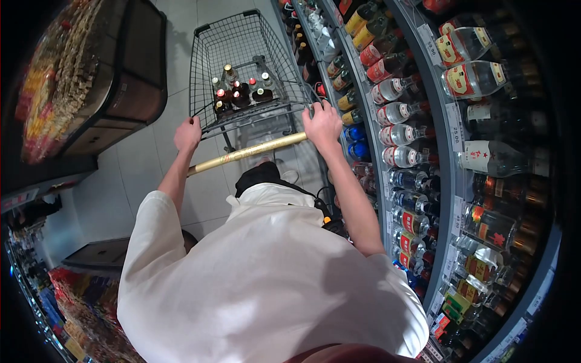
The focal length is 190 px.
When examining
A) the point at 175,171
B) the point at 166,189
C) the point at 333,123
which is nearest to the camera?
the point at 166,189

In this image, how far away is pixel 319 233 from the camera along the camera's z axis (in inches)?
14.66

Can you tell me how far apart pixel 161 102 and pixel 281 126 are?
3.482 feet

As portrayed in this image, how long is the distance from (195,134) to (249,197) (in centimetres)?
26.0

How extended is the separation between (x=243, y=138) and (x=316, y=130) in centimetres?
100.3

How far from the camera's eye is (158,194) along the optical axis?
263 mm

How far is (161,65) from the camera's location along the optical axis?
3.773ft

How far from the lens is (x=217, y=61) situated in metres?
0.886

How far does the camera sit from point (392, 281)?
25.9cm

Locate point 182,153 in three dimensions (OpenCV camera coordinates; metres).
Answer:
(-0.282, -0.086, 0.469)

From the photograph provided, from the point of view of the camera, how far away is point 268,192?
546 mm

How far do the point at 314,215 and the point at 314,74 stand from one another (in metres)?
0.990

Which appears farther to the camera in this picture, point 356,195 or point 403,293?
point 356,195

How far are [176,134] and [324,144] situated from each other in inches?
18.45

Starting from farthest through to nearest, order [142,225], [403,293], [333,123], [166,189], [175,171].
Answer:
[333,123] → [175,171] → [166,189] → [403,293] → [142,225]

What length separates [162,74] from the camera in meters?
1.183

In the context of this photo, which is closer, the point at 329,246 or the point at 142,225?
the point at 142,225

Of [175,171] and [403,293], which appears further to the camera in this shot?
[175,171]

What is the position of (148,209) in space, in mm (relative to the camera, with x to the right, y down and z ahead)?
(-203, 39, 227)

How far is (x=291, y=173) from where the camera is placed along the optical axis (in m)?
1.411

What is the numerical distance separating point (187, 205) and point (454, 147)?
1.687m

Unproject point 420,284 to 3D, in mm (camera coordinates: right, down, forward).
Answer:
(600, 440, 548)

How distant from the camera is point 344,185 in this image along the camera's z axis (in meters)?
0.443
